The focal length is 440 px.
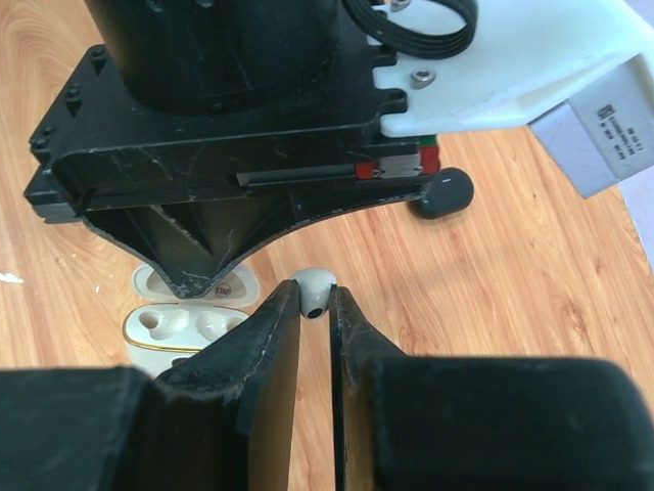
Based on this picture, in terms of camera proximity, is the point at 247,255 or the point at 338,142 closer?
the point at 338,142

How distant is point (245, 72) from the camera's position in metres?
0.09

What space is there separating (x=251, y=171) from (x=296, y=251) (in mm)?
230

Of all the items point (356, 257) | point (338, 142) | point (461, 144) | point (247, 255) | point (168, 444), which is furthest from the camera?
point (461, 144)

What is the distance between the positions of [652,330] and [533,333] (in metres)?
0.18

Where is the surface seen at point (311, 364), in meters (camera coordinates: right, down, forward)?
(-0.011, 0.085, 0.313)

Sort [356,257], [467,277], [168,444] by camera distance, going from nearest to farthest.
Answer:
1. [168,444]
2. [356,257]
3. [467,277]

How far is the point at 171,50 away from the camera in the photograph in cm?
8.6

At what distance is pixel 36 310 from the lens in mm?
255

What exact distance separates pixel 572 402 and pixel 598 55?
0.08 m

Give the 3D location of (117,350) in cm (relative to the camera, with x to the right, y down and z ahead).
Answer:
(-12.8, 6.4, 26.7)

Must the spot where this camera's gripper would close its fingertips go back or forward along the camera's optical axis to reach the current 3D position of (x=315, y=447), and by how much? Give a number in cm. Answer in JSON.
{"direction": "forward", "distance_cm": 15.2}

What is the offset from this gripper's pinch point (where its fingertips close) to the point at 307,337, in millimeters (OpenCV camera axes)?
(-10, 49, 168)

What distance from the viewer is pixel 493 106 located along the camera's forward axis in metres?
0.09

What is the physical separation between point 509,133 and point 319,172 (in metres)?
0.41

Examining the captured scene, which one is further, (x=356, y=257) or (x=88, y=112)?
(x=356, y=257)

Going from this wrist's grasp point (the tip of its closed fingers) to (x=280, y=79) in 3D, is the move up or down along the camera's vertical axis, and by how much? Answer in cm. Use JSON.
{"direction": "up", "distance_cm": 5.4}

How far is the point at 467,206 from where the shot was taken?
406mm

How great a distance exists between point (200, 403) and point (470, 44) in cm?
9.5

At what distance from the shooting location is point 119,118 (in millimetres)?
101

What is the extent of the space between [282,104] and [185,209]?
0.190 feet

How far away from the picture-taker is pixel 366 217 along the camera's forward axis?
1.178 feet

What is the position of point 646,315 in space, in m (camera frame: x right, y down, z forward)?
(0.351, 0.077, 0.473)

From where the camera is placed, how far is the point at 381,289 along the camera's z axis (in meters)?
0.35

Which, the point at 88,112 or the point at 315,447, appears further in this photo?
the point at 315,447

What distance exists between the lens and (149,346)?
176 mm

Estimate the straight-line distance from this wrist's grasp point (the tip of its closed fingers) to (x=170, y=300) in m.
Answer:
0.07
